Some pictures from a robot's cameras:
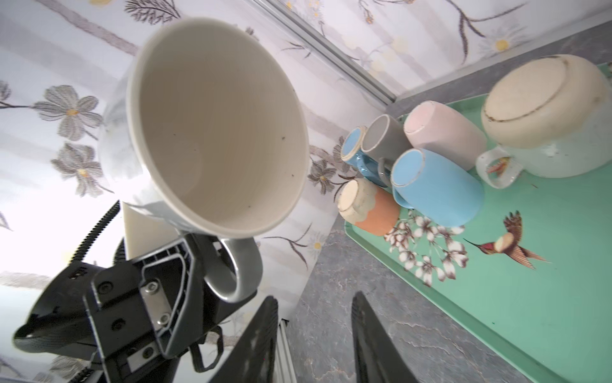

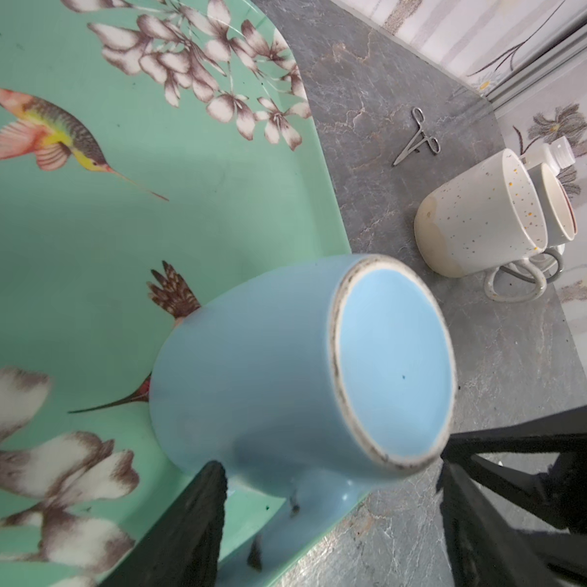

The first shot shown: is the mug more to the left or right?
right
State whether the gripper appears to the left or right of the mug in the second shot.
left
